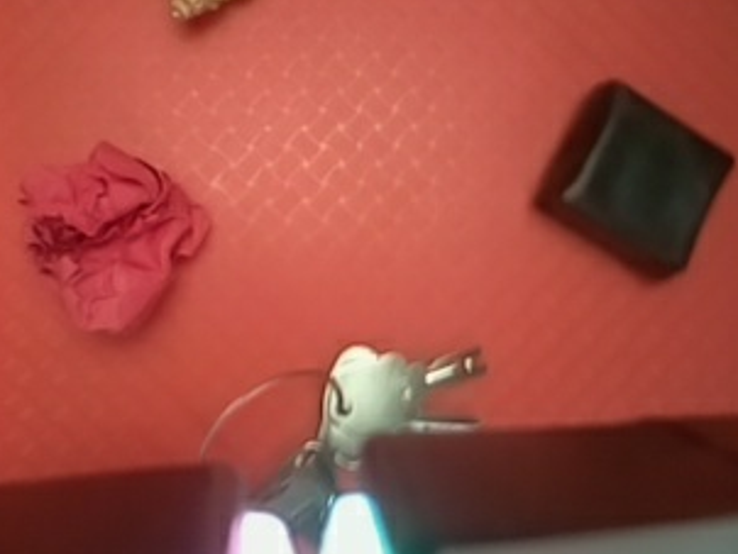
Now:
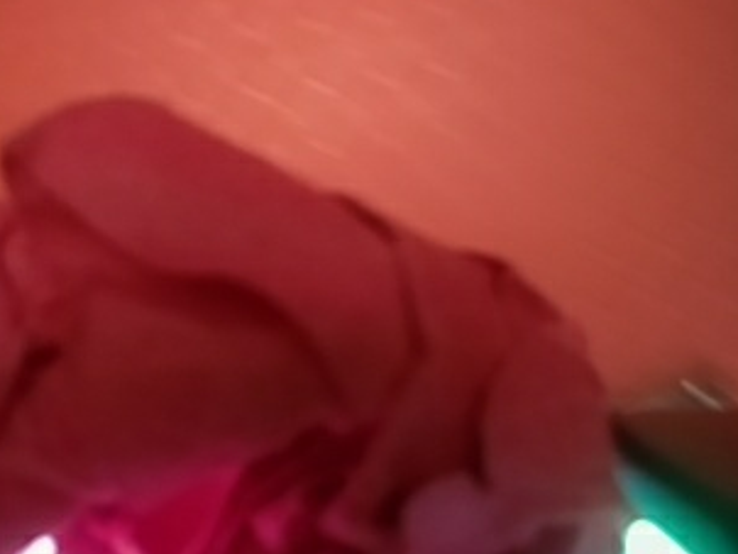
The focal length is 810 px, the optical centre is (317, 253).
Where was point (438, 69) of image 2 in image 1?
[318, 143]
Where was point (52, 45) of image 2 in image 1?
[95, 104]
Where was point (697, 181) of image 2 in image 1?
[468, 226]
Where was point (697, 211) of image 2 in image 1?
[466, 244]
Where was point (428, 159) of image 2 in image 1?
[306, 195]
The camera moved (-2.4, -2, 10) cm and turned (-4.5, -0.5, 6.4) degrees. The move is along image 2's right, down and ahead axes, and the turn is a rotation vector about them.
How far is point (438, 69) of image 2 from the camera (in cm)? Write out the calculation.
Same point in image 1: (318, 143)
Lens distortion: small
Corrected for the turn = (318, 143) rotated by (4.5, 0.5, -6.4) degrees = (309, 78)
Disparity in x = 309 - 438 = -129 px
Pixels from centre = 309 - 317 = -8 px
Depth = (focal length · move right - pixels from centre · move ahead) / disparity = (810 · (-2.4) - (-8) · 10) / (-129) = (-1944 - (-80)) / (-129) = -1864 / (-129) = 14.4 cm
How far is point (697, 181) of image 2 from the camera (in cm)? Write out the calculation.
Same point in image 1: (468, 226)
Lens distortion: small
Corrected for the turn = (468, 226) rotated by (4.5, 0.5, -6.4) degrees = (469, 145)
Disparity in x = 469 - 697 = -228 px
Pixels from centre = 469 - 317 = 152 px
Depth = (focal length · move right - pixels from centre · move ahead) / disparity = (810 · (-2.4) - 152 · 10) / (-228) = (-1944 - 1520) / (-228) = -3464 / (-228) = 15.2 cm
